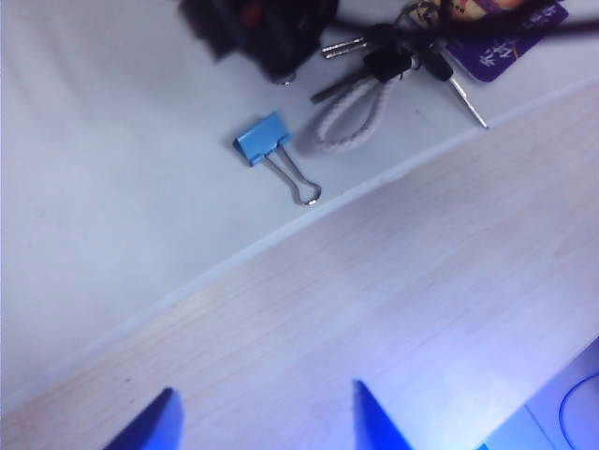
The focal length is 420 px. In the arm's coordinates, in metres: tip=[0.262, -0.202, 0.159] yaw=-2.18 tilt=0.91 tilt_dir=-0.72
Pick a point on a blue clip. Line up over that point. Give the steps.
Blue clip: pixel (269, 136)
Going straight down, the gripper lands at: (245, 399)
Gap right in the picture ~ 0.000 m
Gap up in the picture ~ 0.119 m
Picture right, in the arm's axes = (cos(yaw), sin(yaw)) = (cos(-2.18), sin(-2.18)) = (-0.572, -0.820)
Picture up, in the arm's axes = (-sin(yaw), cos(yaw)) = (0.820, -0.572)
Move = gap right * picture right + gap up * picture up = 0.000 * (-0.572, -0.820) + 0.119 * (0.820, -0.572) = (0.098, -0.068) m
New position = tip + move = (0.262, -0.202) + (0.098, -0.068) = (0.360, -0.270) m
Length of the move = sqrt(0.098**2 + (-0.068)**2) = 0.119 m
Lined up before moving (within 0.02 m)? 0.119 >= 0.02, so no
